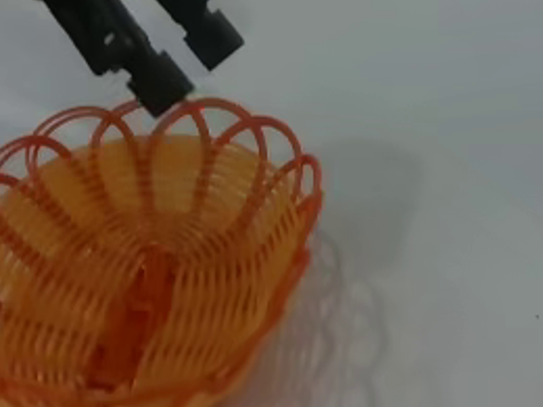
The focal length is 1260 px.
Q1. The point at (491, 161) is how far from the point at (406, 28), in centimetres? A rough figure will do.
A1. 14cm

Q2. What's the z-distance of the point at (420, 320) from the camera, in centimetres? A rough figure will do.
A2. 44cm

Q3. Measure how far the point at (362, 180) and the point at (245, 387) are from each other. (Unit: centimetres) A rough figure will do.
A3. 14cm

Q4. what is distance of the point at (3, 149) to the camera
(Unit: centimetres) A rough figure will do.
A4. 53cm

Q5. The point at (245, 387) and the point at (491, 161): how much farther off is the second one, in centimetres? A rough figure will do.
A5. 12cm

